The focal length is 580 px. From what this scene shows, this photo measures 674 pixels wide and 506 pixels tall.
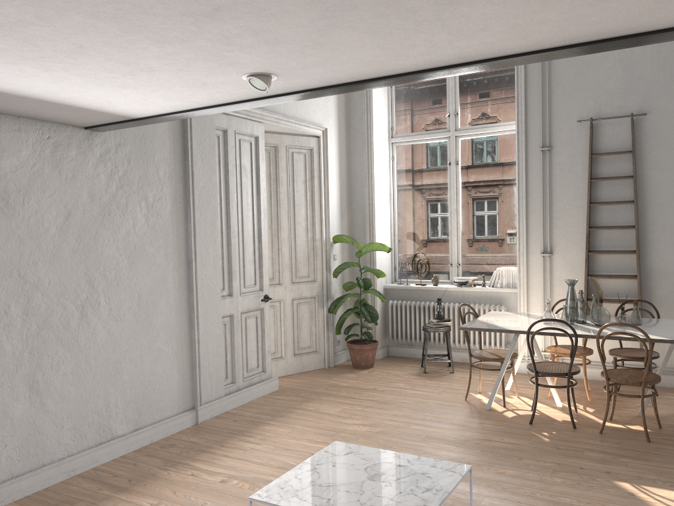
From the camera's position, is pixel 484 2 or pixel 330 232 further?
pixel 330 232

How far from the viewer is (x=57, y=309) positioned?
403 cm

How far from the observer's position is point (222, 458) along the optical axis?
4347 millimetres

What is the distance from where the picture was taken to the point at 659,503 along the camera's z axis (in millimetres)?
3479

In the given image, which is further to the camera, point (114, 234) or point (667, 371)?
point (667, 371)

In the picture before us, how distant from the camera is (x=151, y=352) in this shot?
4751 millimetres

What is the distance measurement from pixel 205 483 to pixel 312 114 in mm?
4409

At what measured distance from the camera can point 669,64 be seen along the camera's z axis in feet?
19.0

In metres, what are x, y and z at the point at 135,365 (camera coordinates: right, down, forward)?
(-1.59, 0.85, 4.60)

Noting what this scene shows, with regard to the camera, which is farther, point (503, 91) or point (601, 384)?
point (503, 91)

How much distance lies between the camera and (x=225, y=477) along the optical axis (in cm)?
401

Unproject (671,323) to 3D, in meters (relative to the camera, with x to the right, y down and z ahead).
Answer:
(2.97, 0.58, 5.19)

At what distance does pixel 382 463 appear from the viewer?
320 cm

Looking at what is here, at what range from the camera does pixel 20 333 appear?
3.79 metres

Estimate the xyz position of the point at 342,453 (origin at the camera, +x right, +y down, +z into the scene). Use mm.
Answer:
(32, 1123, 3354)

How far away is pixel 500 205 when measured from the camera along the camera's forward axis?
7.21 meters

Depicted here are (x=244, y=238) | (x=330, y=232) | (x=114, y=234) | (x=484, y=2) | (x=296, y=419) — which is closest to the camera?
(x=484, y=2)

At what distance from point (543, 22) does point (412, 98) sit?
5571 millimetres

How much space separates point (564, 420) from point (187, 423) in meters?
3.25

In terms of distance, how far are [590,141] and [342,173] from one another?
2941 mm

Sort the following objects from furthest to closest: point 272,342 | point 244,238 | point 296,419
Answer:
point 272,342, point 244,238, point 296,419

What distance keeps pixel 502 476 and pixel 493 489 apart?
0.21m

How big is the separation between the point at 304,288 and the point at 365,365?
3.91 feet
